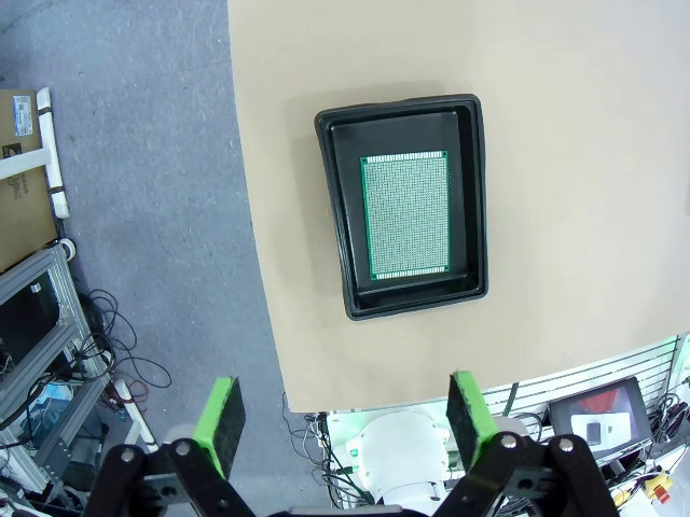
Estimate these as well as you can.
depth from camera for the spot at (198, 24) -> The camera sees the spot at (198, 24) at a depth of 981 mm.
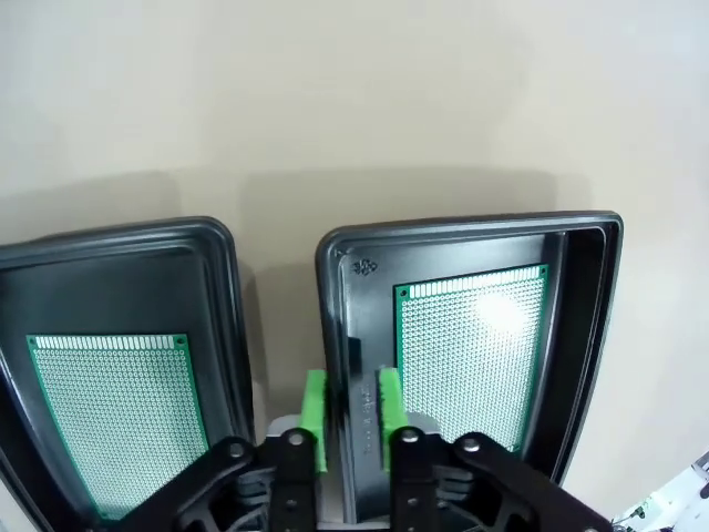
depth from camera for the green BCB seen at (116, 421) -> The camera sees the green BCB seen at (116, 421) at a depth of 153 mm.
